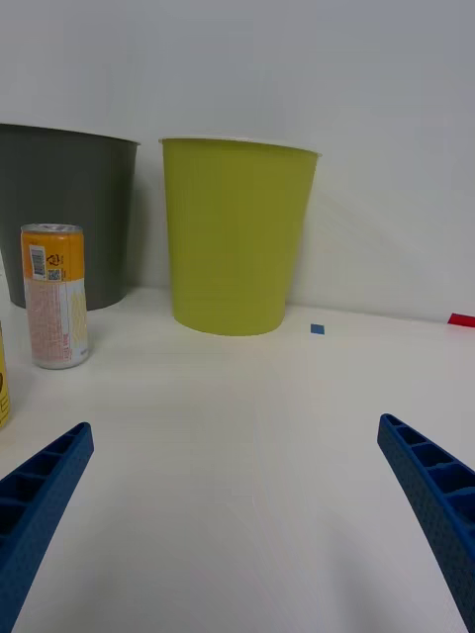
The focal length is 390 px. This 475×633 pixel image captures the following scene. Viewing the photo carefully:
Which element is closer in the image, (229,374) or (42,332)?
(42,332)

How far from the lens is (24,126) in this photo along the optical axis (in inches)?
16.95

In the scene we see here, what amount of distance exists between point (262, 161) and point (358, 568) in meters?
0.368

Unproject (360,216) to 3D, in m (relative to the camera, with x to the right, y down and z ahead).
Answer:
(0.191, -0.155, 0.592)

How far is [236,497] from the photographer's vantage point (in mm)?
247

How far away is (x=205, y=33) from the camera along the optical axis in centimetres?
52.8

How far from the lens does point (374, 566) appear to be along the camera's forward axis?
209mm

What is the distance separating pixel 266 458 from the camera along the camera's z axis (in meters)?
0.284

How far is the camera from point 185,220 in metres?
0.462

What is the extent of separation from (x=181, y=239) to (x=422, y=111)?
0.381m

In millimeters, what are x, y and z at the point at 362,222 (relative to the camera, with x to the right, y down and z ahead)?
(194, -147, 595)

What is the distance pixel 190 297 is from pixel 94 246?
0.480 ft

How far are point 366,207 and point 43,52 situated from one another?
528 mm

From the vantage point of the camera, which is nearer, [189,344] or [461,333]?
[189,344]

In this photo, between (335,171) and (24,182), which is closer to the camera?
(24,182)

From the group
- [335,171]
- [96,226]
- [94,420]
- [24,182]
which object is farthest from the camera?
[335,171]

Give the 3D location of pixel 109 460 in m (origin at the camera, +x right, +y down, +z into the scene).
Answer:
(-0.088, 0.099, 0.267)

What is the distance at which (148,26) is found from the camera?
53.3 centimetres

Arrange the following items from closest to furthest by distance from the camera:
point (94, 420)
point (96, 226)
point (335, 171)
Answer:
point (94, 420)
point (96, 226)
point (335, 171)

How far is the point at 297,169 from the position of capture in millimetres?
436

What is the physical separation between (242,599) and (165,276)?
536 millimetres

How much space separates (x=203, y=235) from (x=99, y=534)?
328 millimetres

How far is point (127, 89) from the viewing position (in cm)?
56.5
